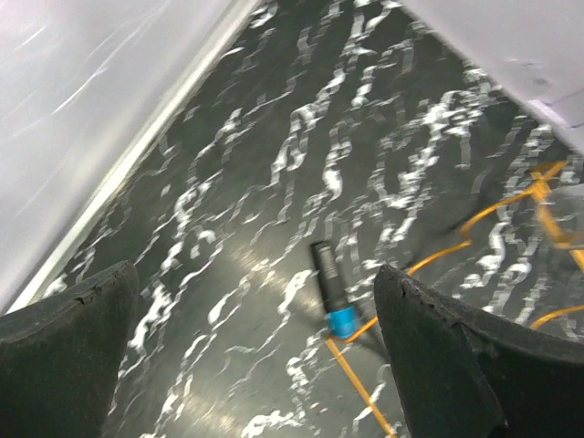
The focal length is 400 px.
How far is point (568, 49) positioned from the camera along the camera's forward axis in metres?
0.450

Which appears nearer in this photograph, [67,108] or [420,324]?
[420,324]

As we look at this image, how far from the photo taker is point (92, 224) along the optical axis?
1.225ft

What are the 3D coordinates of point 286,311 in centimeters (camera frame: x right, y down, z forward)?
(-0.6, 9.8, 41.8)

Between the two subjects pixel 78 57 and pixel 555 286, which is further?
pixel 555 286

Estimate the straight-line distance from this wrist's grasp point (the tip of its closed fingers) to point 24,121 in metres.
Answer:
0.174

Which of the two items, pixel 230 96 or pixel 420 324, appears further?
pixel 230 96

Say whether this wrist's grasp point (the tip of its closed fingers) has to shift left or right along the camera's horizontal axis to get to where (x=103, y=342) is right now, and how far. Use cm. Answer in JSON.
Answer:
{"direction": "left", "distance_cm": 4.1}

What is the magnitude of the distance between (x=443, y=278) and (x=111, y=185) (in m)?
0.380

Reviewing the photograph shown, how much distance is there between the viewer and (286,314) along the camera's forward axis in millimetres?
418

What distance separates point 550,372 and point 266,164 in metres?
0.379

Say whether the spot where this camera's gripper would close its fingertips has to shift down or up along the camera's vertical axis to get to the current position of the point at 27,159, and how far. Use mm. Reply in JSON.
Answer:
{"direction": "up", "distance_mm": 58}

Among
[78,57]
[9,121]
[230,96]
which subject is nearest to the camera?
[9,121]

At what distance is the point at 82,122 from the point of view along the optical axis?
0.934 feet

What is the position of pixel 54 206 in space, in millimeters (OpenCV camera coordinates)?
(-210, -11, 332)

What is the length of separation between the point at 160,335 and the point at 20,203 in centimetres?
18.1

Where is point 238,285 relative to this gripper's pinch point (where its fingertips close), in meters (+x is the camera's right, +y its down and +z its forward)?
(-0.042, 0.050, 0.258)

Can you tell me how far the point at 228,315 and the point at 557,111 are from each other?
483 millimetres

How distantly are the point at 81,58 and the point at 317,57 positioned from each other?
28.4 cm

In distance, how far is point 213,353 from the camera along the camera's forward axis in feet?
1.293

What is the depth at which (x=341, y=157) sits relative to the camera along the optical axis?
0.450 metres

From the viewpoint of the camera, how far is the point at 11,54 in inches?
6.90

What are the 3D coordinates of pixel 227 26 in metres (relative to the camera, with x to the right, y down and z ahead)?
(-0.070, -0.209, 0.424)

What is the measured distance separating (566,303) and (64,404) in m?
0.586

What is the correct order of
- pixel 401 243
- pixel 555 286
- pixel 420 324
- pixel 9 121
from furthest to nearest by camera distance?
pixel 555 286 → pixel 401 243 → pixel 9 121 → pixel 420 324

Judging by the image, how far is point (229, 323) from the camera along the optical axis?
0.401 meters

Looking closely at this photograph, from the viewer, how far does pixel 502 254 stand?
496mm
